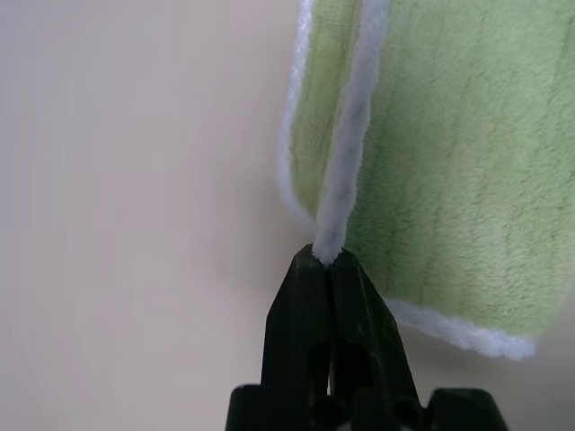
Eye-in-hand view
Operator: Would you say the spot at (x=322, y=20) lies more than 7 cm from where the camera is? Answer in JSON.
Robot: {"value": true}
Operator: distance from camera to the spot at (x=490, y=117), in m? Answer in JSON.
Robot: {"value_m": 0.142}
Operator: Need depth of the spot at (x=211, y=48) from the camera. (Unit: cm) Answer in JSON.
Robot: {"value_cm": 19.7}
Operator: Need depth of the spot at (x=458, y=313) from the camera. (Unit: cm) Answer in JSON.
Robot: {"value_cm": 13.9}
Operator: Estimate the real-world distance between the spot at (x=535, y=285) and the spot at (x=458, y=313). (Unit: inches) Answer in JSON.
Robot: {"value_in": 1.3}
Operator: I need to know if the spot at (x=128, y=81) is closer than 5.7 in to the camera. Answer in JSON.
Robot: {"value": false}
